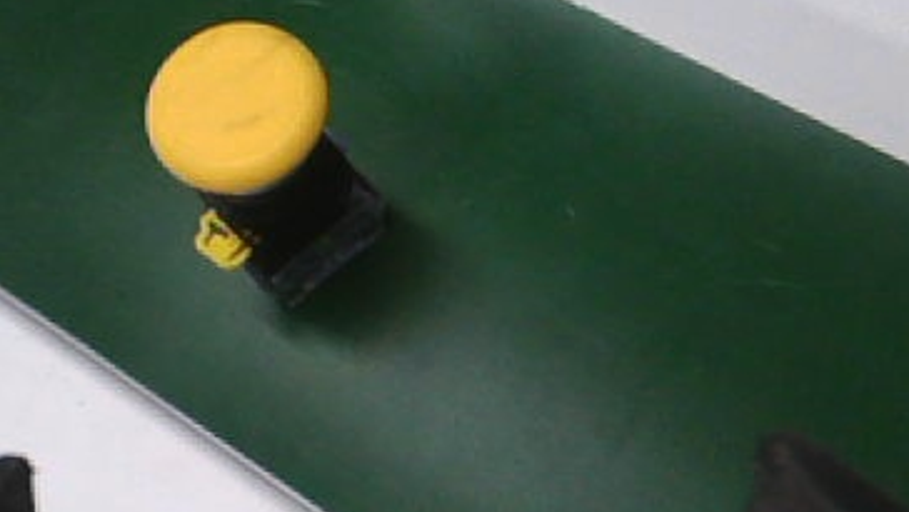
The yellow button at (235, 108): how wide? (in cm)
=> The yellow button at (235, 108): about 3.8 cm.
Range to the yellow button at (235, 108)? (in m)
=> About 0.252 m.
